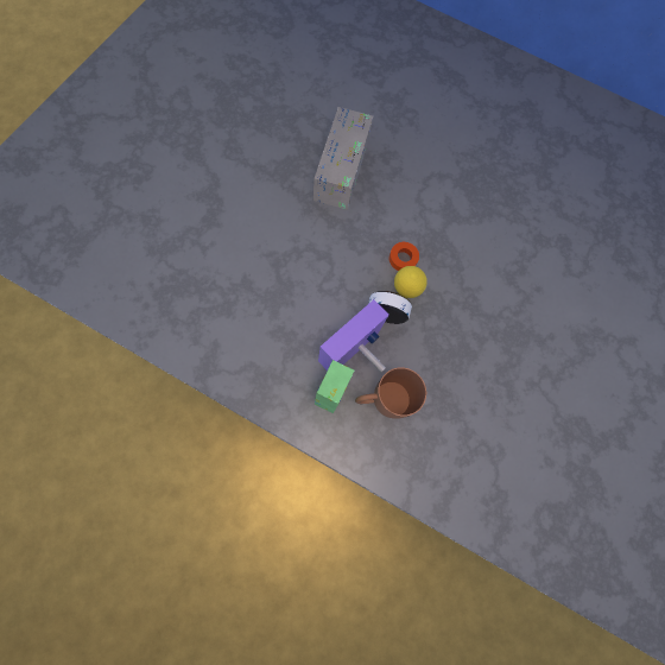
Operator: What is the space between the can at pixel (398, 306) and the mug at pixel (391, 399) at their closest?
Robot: approx. 10.9 cm
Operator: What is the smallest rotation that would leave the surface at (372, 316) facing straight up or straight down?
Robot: approx. 0 deg
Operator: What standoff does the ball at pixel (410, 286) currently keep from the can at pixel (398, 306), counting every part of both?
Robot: approx. 2.2 cm
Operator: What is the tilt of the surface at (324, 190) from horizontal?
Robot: approx. 90 deg
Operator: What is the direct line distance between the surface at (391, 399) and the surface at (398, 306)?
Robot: approx. 18.2 cm
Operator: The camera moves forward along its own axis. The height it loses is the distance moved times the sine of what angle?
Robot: approx. 73 deg
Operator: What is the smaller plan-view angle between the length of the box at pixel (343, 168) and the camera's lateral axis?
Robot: approx. 75 deg
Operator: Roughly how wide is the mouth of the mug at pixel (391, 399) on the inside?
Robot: approx. 8.2 cm
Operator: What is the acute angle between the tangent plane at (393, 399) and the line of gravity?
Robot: approx. 90 deg
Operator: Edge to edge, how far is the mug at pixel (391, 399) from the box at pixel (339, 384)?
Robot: approx. 2.5 cm
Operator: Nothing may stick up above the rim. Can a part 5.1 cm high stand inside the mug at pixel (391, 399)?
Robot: yes
